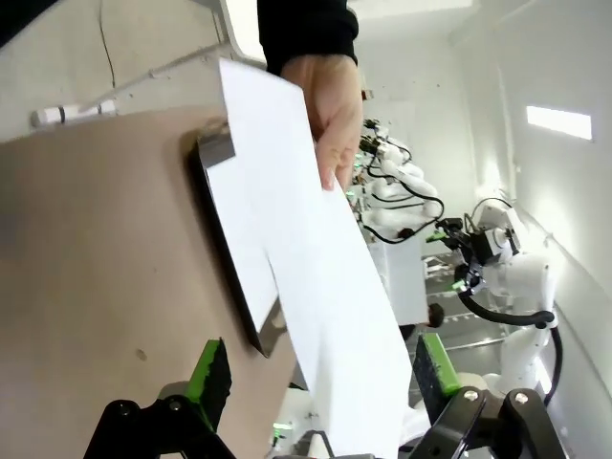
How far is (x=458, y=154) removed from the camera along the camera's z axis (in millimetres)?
4804

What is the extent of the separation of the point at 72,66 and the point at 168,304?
1376mm

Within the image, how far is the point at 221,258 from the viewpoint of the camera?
511 millimetres

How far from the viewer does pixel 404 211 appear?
7.610ft

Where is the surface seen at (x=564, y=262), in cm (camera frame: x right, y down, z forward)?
(241.9, 29.0, 254.2)

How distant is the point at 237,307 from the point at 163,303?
18.2cm

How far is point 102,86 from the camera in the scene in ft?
4.32

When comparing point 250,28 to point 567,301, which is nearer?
point 250,28

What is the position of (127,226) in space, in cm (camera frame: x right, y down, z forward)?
(-18.5, -0.5, 33.2)

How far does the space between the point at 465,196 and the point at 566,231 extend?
101.49 inches

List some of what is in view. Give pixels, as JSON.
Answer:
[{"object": "sheet", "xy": [320, 277]}]

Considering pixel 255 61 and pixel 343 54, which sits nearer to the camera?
pixel 343 54

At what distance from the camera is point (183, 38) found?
6.576ft

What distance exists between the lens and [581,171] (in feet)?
6.83

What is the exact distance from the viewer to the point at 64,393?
213 mm

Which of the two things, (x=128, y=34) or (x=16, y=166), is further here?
(x=128, y=34)

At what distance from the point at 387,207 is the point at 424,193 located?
36.6cm

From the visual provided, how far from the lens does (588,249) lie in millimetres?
2115
